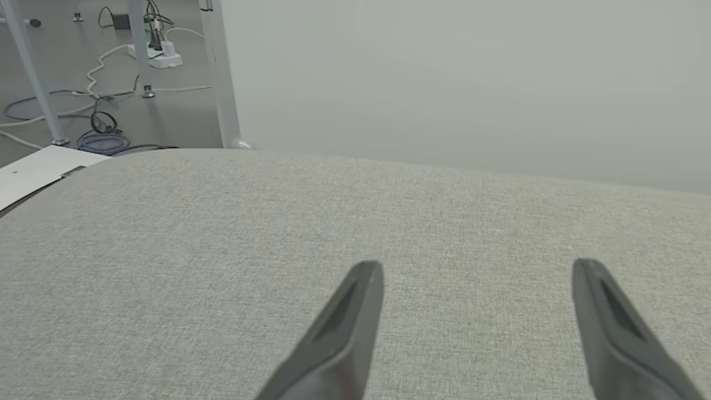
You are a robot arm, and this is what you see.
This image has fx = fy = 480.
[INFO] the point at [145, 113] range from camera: 155.9 cm
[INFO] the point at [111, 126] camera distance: 146.8 cm
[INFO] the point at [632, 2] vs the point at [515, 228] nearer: The point at [515, 228]
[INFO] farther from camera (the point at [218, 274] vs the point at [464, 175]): The point at [464, 175]
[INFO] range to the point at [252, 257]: 32.9 cm
